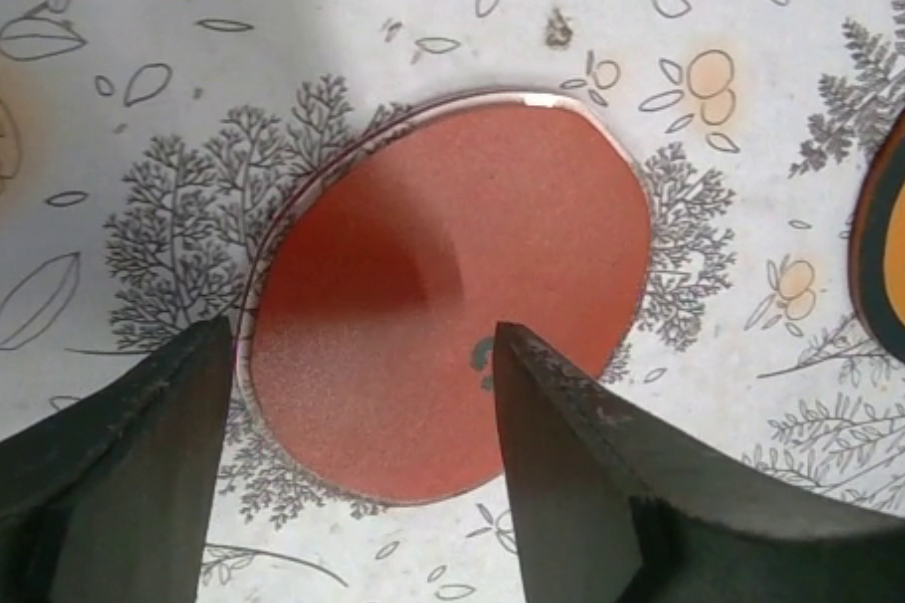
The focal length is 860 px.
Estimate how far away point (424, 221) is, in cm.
15.6
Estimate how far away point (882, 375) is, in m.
0.221
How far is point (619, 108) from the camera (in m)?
0.164
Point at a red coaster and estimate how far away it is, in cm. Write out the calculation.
Position in the image: (480, 229)
Opposite edges: (290, 453), (605, 138)
Size in pixels = sqrt((605 - 290)^2 + (453 - 138)^2) = 445 px
Actual size ≈ 8.5 cm
Depth = focal length * actual size / size in pixels = 860 * 8.5 / 445 = 16.4 cm
